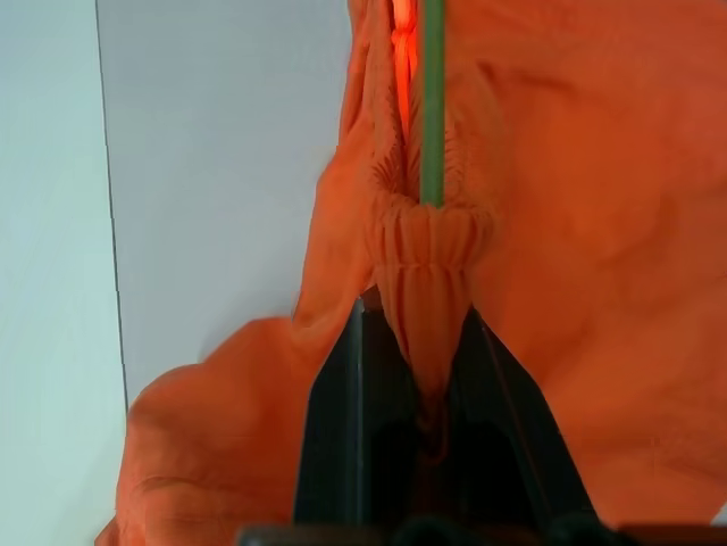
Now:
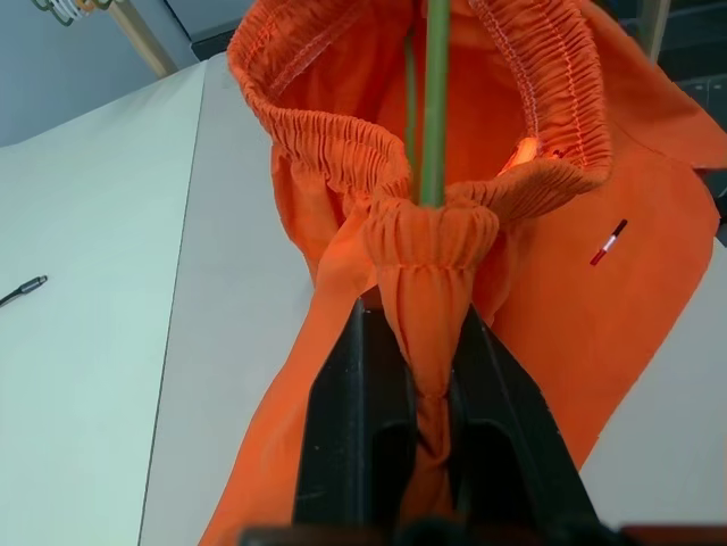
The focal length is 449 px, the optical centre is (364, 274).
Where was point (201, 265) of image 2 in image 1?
[126, 69]
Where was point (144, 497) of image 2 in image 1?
[113, 312]
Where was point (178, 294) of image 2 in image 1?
[106, 105]
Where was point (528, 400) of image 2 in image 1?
on the gripper
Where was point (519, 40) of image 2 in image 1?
moved
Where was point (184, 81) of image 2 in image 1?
out of view
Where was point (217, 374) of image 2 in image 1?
[166, 187]
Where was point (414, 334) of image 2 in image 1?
moved
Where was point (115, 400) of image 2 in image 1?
[60, 226]
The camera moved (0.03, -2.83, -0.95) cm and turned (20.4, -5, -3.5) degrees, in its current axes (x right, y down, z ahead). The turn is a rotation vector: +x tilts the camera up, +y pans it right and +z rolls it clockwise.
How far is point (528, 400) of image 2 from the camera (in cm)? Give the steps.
In image 1: it moves with the camera, so can't triangulate
Estimated depth ≈ 6.3 cm
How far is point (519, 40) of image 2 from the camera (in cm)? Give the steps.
In image 1: it moved, so can't triangulate
Estimated depth ≈ 11.5 cm
